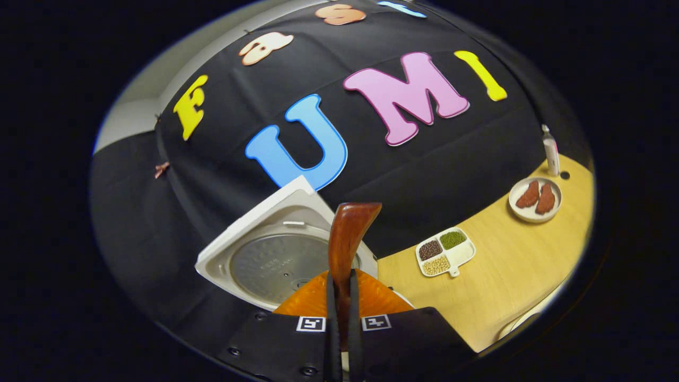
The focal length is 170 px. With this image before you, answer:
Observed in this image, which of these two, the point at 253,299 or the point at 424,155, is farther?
the point at 424,155

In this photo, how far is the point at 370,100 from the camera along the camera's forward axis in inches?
17.22

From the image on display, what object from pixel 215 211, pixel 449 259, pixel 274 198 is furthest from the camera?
pixel 215 211

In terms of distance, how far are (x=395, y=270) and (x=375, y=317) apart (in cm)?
46.4

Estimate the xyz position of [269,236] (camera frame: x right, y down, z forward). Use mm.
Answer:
(-83, 56, 182)

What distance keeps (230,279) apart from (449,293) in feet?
1.455

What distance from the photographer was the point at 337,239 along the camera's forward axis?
10.7 centimetres

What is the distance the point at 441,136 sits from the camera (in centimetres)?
44.5

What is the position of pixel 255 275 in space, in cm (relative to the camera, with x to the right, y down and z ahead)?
(-12.2, 13.2, 19.9)

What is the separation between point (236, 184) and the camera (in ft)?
1.772

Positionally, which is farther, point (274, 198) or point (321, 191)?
point (321, 191)

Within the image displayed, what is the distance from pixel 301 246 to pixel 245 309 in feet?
2.928

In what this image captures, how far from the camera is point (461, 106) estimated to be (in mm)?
387

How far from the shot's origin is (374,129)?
1.552 feet

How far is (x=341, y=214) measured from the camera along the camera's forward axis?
10.6 cm

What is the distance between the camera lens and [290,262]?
0.203 meters

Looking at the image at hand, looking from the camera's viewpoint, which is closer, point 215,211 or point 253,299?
point 253,299

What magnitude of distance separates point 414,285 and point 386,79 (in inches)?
27.22

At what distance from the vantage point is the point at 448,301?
24.8cm

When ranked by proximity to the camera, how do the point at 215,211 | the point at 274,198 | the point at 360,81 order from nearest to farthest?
the point at 274,198 < the point at 360,81 < the point at 215,211

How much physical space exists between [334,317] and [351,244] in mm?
56

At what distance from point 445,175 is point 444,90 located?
13.33 inches

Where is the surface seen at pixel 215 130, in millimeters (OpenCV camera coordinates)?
(-495, -287, 490)
